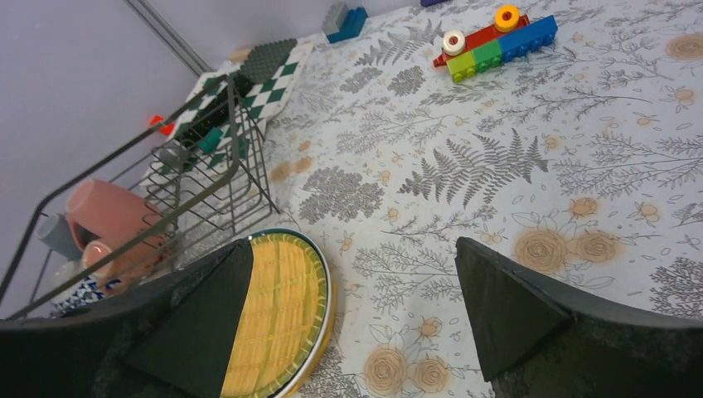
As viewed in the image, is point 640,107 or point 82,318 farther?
point 640,107

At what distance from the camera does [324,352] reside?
13.69 inches

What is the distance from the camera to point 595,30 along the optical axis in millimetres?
417

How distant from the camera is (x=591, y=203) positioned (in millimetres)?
312

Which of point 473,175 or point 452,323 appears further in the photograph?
point 473,175

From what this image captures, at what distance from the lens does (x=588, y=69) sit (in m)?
0.39

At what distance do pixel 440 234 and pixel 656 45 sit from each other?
0.30 m

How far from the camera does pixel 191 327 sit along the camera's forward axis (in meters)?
0.10

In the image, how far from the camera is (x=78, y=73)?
710 mm

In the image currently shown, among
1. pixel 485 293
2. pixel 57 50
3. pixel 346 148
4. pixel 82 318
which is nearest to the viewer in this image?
pixel 82 318

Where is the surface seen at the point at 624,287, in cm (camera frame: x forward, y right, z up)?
(26.8, 20.4, -6.4)

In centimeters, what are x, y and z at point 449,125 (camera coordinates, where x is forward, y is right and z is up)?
(43.7, 11.6, 9.5)

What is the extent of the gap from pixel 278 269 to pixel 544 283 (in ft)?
1.09

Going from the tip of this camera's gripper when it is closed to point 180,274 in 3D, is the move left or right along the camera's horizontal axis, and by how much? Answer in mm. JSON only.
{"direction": "left", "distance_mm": 49}

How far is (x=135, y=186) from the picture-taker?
0.74m

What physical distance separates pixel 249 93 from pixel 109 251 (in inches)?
16.45

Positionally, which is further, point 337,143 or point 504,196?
point 337,143

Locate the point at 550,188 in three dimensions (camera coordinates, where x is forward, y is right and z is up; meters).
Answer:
(0.336, 0.185, 0.014)

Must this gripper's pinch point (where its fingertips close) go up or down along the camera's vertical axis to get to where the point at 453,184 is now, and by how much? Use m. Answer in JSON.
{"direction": "up", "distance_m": 0.038}

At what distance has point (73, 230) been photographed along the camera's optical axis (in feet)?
1.70

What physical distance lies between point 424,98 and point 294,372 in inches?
14.54

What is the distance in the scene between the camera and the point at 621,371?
5.7 centimetres

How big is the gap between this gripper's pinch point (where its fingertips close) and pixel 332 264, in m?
0.26

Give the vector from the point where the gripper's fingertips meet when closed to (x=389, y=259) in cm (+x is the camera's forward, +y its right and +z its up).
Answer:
(22.4, 3.6, -4.0)

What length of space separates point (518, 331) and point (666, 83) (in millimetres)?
389

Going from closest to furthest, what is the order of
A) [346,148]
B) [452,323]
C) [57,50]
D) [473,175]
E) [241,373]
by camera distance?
[452,323]
[241,373]
[473,175]
[346,148]
[57,50]
